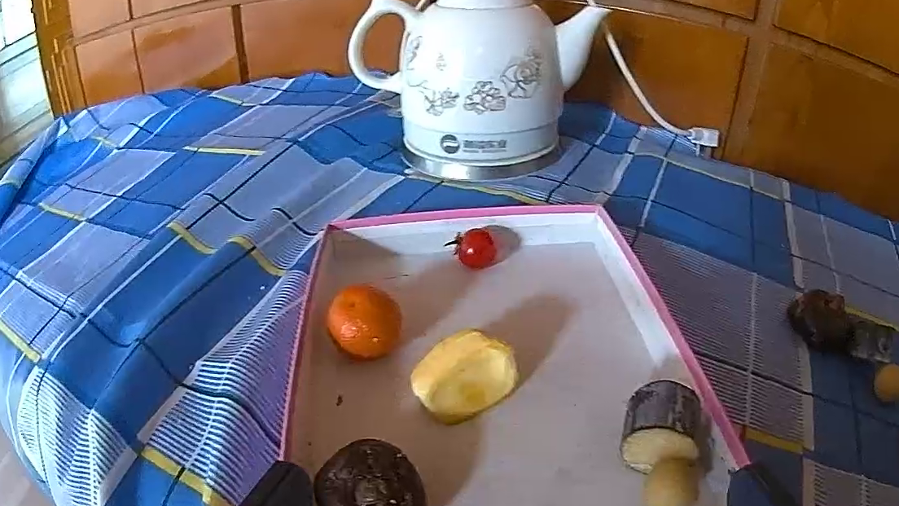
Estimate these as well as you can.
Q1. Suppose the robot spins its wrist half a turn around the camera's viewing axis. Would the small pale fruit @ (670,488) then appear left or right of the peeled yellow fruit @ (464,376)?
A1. left

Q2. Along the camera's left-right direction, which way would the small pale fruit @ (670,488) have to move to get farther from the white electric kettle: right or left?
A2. right

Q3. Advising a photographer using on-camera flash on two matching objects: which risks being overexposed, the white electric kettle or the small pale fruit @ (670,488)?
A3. the small pale fruit

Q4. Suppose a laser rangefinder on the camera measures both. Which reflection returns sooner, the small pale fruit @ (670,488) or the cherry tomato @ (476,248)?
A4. the small pale fruit

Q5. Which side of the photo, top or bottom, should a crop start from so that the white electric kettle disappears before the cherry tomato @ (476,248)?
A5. top

